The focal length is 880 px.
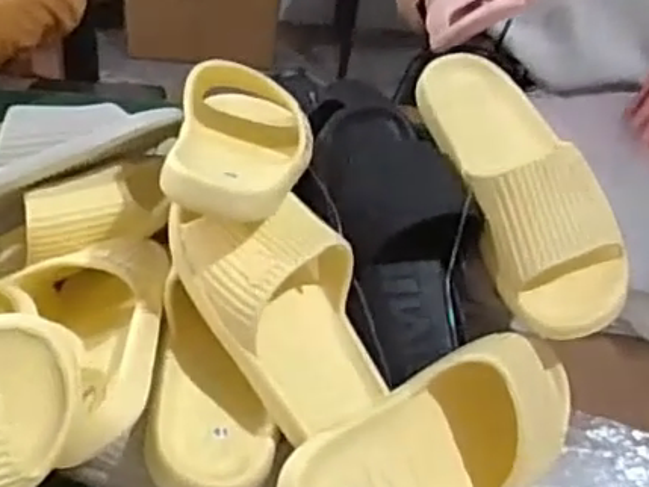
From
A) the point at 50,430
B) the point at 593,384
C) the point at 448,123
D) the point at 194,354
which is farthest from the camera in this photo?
the point at 593,384

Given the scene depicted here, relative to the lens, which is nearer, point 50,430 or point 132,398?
point 50,430

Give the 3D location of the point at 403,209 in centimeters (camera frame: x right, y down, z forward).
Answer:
(5.7, -2.5, 64.3)

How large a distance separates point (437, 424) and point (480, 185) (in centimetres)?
17.8

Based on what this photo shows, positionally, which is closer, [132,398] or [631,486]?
[132,398]

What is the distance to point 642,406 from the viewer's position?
2.567 ft

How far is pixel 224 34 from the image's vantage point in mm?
2301

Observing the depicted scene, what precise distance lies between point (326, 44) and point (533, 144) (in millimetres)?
1797

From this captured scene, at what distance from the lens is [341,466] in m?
0.535

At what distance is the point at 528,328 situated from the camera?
634mm

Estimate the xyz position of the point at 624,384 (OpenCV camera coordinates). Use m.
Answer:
(0.268, 0.127, 0.789)

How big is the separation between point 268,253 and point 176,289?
8.0cm

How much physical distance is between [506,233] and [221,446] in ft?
0.814

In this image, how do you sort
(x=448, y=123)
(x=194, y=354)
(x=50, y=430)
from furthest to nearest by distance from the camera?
(x=448, y=123)
(x=194, y=354)
(x=50, y=430)

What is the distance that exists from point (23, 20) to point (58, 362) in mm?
689

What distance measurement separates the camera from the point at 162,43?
7.603ft

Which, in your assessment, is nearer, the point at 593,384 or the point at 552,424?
the point at 552,424

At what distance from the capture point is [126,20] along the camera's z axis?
2.276 meters

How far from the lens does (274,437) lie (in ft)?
1.905

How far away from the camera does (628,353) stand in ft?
2.565

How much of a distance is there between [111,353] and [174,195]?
0.120 metres

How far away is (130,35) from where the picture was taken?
2.294 m

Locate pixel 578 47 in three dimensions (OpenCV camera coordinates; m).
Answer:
(0.337, -0.260, 1.168)
